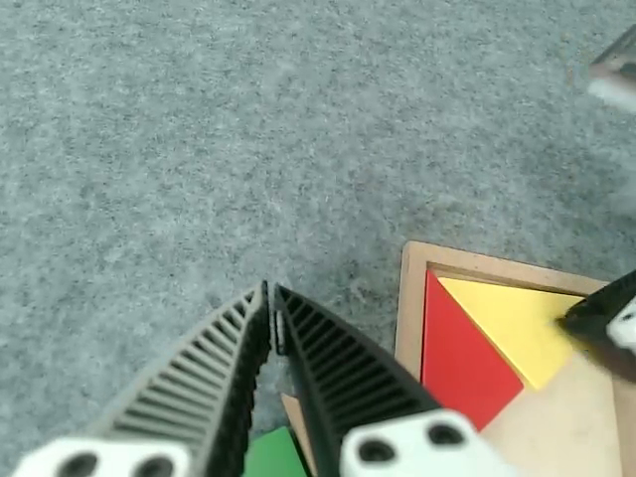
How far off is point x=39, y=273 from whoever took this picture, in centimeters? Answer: approximately 18.3 cm
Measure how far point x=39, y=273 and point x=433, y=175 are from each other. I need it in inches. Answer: approximately 7.1 in
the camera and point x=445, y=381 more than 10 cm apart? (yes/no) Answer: yes
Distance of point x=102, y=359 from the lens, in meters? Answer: approximately 0.176 m
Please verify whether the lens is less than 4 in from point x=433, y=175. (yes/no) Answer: no
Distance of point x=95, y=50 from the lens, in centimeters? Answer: approximately 21.0 cm
